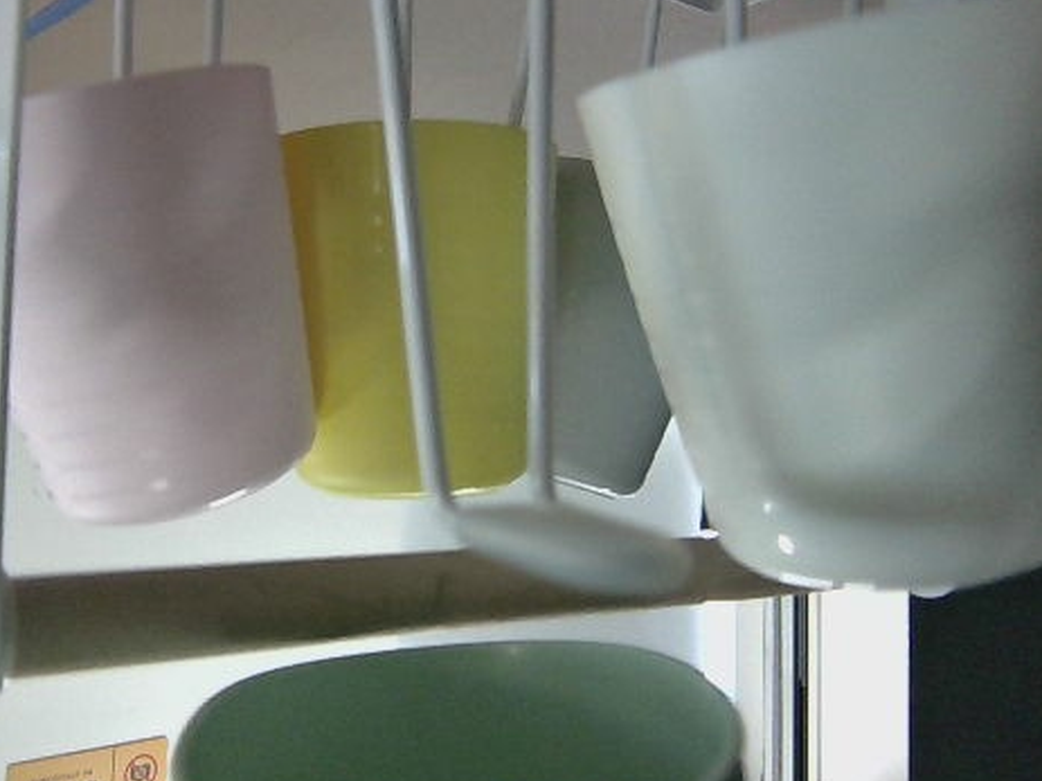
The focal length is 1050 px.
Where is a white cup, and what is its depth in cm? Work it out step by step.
Location: (854, 282)
Edge pixels: (829, 23), (933, 590)
Span in pixels = √((933 − 829)² + (590 − 23)²) = 576 px
True span ≈ 8.1 cm
Depth = focal length × true span ÷ span in pixels = 1050 × 8.1 ÷ 576 = 14.8 cm
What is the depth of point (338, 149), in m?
0.221
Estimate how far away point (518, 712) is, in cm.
17.7
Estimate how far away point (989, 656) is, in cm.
91.5
